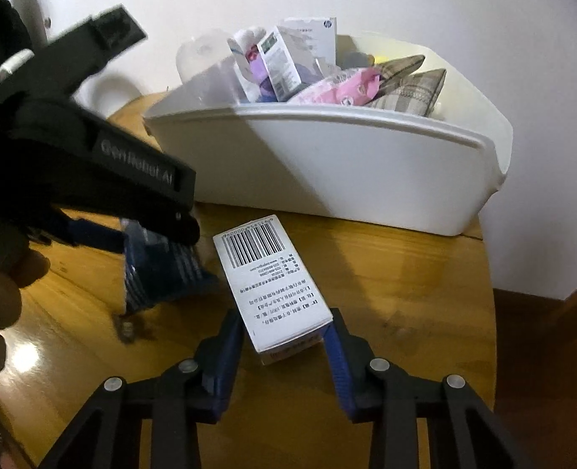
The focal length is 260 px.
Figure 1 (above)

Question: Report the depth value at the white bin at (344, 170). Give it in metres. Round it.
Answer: Approximately 0.15 metres.

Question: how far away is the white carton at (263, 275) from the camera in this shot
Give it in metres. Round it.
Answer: Approximately 0.11 metres.

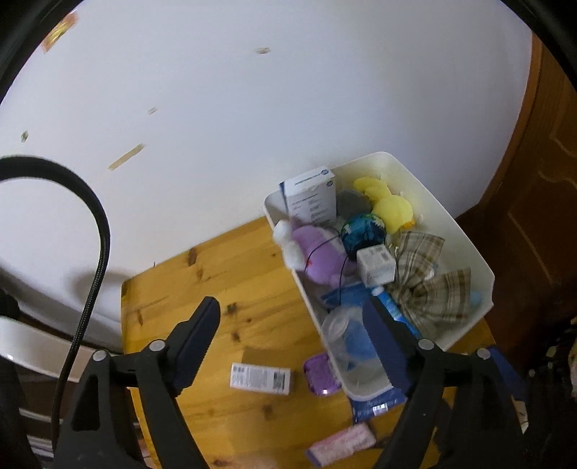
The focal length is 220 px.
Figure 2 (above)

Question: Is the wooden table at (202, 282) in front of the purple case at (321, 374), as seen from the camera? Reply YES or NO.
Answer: NO.

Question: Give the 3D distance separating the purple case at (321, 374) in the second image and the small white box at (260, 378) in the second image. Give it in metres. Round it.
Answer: Approximately 0.08 metres.

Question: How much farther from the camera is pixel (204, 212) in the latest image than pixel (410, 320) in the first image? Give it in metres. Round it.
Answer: 0.25 metres.

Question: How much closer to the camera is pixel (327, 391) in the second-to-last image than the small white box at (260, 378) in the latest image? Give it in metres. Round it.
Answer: 0.14 metres.

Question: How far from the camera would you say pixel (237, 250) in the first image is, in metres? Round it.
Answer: Approximately 0.12 metres.

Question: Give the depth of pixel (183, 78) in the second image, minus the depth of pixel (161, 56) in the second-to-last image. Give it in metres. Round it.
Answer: -0.22 metres.

